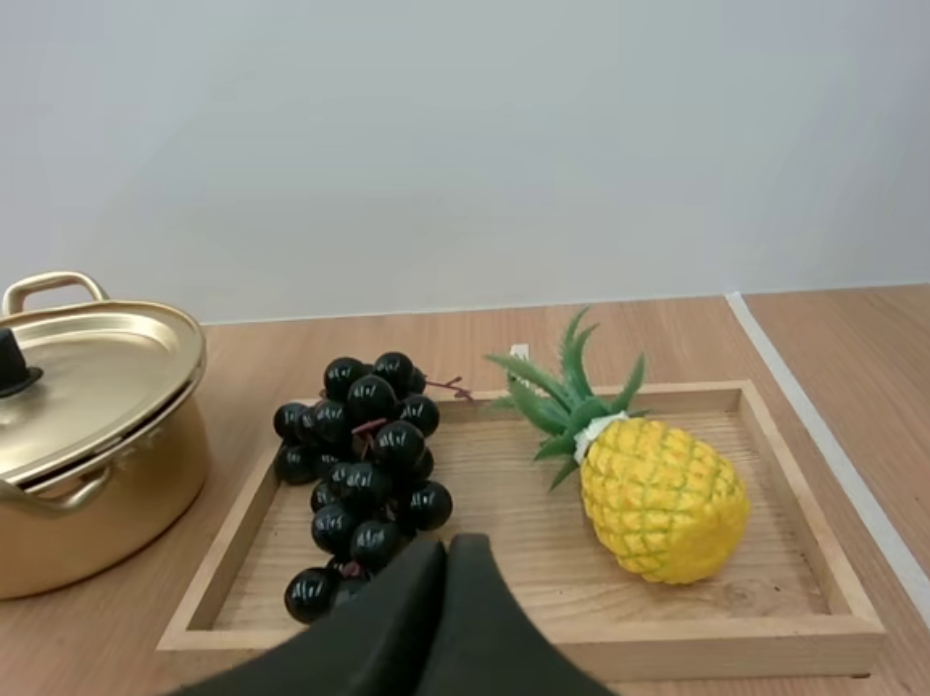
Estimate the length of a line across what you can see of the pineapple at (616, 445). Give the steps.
Physical size ≈ 10.7 cm
Endpoints: (561, 378), (718, 569)
Size in the image = √((718 - 561)² + (569 - 378)²) = 247 px
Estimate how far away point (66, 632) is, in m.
0.27
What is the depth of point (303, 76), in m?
0.40
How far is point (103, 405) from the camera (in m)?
0.28
